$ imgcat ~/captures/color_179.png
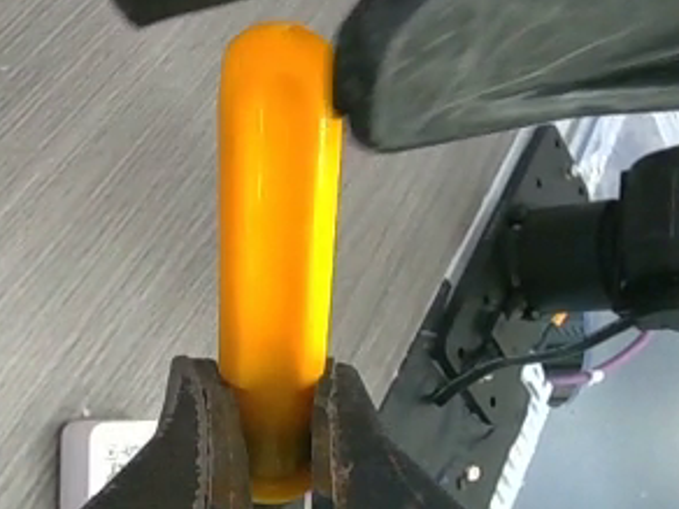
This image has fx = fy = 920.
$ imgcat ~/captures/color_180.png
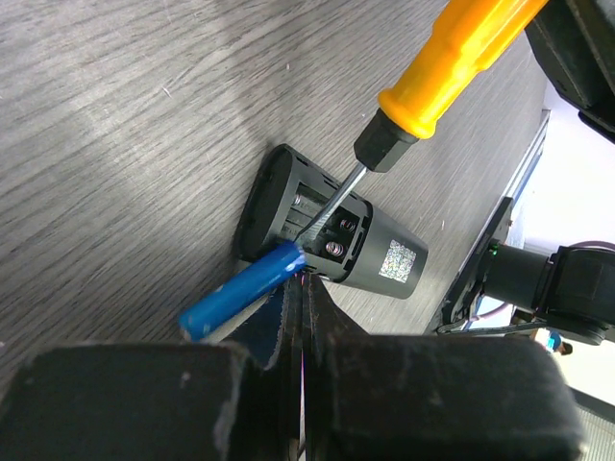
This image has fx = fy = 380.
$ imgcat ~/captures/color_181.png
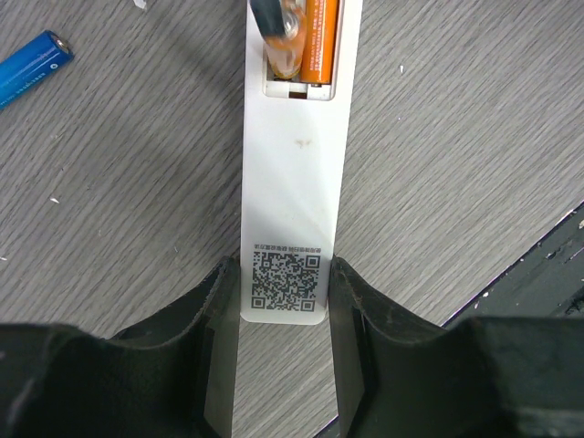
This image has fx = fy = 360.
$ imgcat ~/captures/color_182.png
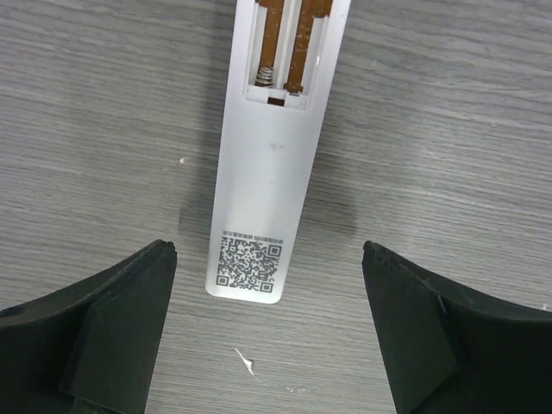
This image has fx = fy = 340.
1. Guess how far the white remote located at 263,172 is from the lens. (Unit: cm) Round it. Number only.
13
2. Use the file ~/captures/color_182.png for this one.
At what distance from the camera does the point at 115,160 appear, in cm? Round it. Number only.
15
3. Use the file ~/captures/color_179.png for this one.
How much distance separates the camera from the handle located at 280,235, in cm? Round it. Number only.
12
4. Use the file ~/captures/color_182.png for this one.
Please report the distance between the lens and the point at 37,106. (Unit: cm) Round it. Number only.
14
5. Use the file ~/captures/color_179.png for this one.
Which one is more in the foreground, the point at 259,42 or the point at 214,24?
point at 259,42
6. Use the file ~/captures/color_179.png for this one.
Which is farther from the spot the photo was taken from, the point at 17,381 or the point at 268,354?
point at 17,381
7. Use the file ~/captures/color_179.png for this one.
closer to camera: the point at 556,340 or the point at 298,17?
point at 298,17
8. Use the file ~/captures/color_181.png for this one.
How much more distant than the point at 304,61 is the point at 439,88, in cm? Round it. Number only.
3
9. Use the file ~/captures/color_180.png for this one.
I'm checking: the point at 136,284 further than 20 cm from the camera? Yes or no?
No
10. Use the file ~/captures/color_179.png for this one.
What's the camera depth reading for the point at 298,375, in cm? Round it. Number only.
13
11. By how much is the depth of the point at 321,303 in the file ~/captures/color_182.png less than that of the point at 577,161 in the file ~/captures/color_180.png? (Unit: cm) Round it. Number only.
42
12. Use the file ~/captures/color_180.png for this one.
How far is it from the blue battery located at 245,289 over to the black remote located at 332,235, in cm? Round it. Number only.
5
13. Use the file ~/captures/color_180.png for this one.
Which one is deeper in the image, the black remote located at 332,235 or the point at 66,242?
black remote located at 332,235
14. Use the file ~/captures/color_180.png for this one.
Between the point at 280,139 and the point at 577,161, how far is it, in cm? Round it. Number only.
65
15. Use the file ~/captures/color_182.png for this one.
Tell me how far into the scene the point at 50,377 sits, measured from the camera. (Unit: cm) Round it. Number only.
7
